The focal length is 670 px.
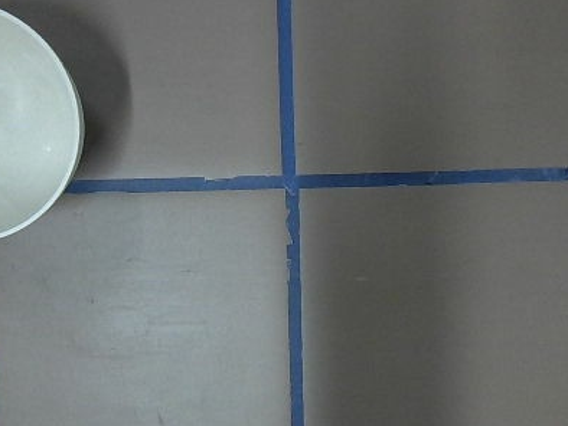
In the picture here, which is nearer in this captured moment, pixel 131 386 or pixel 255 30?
pixel 255 30

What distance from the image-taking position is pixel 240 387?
51.1 centimetres

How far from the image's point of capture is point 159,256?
19.70 inches

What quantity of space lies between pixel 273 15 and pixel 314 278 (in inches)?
7.65

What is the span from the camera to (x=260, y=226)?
0.497 metres

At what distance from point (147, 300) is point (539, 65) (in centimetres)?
33.5

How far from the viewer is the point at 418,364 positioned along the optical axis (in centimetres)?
50.8

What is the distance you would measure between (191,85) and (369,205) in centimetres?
15.7

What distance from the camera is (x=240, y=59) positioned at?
0.483m

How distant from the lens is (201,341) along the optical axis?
507 millimetres

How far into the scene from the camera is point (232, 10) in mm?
479

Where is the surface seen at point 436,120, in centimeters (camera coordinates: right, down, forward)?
(11.1, -6.8, 48.7)

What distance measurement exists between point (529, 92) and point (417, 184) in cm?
10.4

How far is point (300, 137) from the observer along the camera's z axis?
48.9 centimetres

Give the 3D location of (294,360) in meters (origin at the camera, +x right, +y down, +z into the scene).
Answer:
(0.008, 0.113, 0.508)

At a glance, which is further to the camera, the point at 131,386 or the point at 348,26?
the point at 131,386

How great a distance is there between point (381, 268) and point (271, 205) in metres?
0.095

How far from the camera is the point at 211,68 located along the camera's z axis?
0.484 meters

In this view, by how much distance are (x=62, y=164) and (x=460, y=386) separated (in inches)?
13.31

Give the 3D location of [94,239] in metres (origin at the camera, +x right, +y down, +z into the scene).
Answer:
(-0.142, 0.020, 0.500)
